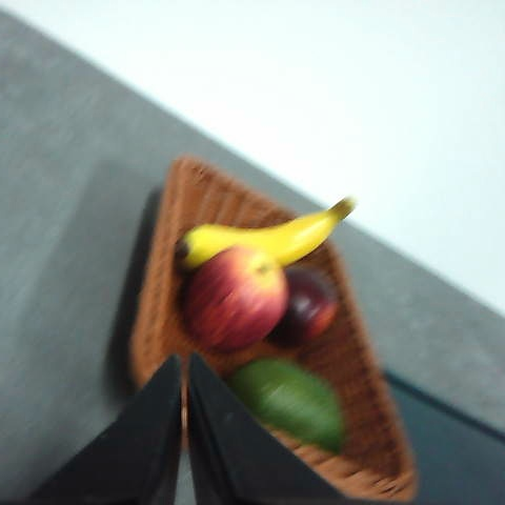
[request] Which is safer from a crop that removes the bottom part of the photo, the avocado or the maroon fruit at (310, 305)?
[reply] The maroon fruit
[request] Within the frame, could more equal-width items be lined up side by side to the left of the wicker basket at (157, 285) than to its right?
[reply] No
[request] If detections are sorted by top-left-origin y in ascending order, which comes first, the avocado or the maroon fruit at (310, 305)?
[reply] The maroon fruit
